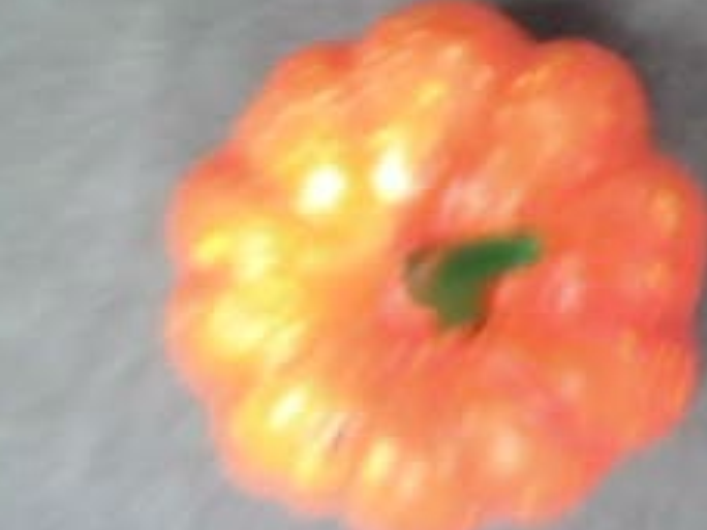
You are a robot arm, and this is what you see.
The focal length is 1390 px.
grip width for the orange pumpkin at pixel (441, 243): 7.7 cm
the orange pumpkin at pixel (441, 243) depth estimate: 19.8 cm
